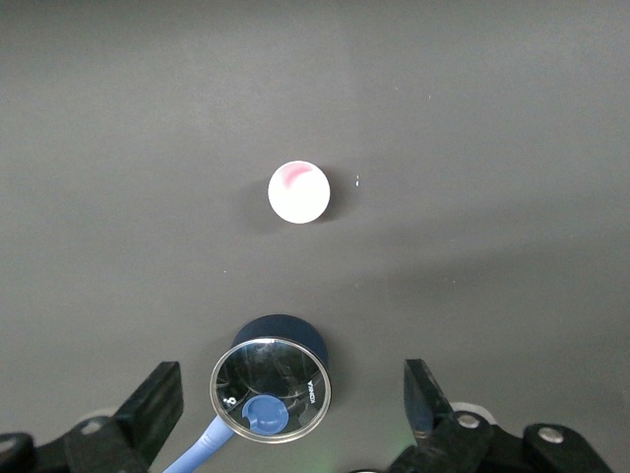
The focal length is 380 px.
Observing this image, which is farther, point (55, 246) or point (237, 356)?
point (55, 246)

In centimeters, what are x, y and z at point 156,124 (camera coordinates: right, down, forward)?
(-22.6, -16.2, 52.9)

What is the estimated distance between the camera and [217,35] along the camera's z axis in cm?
49.9

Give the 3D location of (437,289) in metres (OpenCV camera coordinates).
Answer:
(0.181, 0.074, 0.579)

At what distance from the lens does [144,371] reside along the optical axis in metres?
0.629

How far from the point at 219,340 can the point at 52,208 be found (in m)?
0.318

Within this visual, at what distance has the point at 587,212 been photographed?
54.4 centimetres

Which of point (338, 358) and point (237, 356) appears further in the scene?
point (338, 358)

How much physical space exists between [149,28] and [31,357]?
21.72 inches

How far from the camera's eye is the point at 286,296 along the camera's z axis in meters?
0.588

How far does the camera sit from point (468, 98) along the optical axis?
509 mm

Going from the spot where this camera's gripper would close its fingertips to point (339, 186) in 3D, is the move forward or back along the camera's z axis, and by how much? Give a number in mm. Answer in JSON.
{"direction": "forward", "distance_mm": 380}

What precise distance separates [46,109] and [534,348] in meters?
0.806

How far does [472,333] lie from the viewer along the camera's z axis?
59.6 centimetres

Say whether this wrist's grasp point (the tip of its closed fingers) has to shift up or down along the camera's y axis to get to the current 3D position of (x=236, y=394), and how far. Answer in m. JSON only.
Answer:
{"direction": "down", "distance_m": 0.155}

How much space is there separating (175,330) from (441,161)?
0.480 metres

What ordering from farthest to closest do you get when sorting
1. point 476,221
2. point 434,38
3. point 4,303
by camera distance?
point 4,303 > point 476,221 > point 434,38

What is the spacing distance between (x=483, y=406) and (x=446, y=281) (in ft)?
0.766

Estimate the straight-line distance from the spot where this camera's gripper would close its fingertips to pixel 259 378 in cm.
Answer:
39.0

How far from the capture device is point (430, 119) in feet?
1.698

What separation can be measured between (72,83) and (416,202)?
1.660 feet

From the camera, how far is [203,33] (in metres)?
0.498

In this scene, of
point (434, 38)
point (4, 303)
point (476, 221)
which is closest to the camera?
point (434, 38)

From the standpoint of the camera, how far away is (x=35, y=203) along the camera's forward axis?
1.845ft

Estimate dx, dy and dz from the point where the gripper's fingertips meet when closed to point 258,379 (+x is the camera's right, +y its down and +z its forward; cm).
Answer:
(-7.2, 13.0, 36.2)

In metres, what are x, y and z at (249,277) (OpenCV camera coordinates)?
(-0.105, 0.056, 0.582)

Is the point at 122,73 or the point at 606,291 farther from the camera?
the point at 606,291
